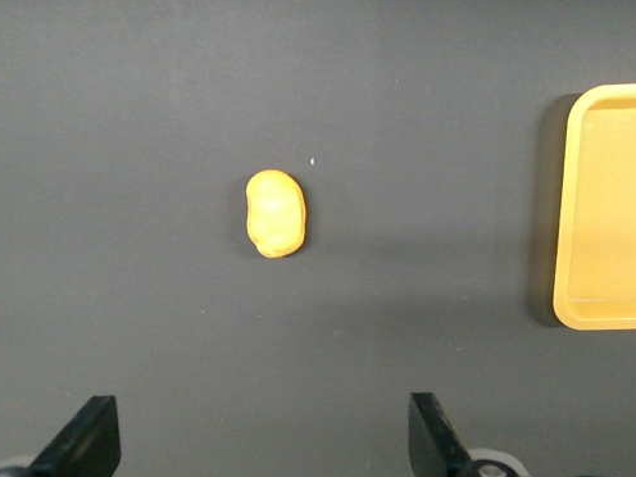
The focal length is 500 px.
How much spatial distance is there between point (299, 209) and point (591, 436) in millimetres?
466

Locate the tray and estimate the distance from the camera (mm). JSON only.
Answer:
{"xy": [567, 219], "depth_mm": 537}

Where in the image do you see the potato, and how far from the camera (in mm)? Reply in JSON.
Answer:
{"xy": [275, 212], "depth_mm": 510}

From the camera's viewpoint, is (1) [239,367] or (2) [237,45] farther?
(1) [239,367]

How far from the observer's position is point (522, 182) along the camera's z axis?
1.827ft

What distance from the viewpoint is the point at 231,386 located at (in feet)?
1.998

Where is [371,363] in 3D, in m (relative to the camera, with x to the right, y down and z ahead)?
(0.064, 0.151, 0.604)

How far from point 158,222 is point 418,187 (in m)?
0.297

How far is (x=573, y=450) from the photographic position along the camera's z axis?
632 mm

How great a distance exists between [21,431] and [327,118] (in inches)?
21.76

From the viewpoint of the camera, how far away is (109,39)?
20.35 inches

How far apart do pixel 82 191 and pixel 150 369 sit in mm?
230

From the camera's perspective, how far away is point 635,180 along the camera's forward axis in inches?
21.82

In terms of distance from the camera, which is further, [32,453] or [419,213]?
[32,453]

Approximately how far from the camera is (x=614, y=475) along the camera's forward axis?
641mm

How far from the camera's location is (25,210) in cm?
55.6

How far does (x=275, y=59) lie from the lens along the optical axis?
1.722ft

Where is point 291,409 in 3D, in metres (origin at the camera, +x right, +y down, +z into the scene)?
(-0.033, 0.213, 0.616)

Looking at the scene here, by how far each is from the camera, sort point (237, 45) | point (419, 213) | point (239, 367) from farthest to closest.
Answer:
point (239, 367) → point (419, 213) → point (237, 45)
